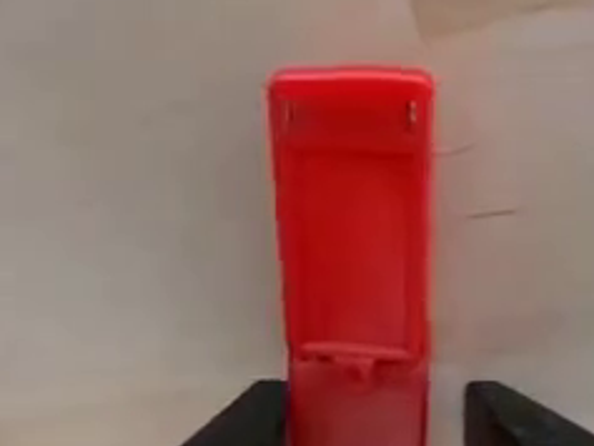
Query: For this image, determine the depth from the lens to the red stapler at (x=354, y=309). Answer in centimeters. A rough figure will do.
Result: 10
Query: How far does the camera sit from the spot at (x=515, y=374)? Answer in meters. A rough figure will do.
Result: 0.13
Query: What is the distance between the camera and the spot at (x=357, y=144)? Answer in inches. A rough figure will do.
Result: 3
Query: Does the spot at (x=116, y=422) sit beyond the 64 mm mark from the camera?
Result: yes
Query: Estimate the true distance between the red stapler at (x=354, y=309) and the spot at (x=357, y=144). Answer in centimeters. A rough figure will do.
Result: 2
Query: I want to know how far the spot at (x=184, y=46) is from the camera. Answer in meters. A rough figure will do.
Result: 0.10
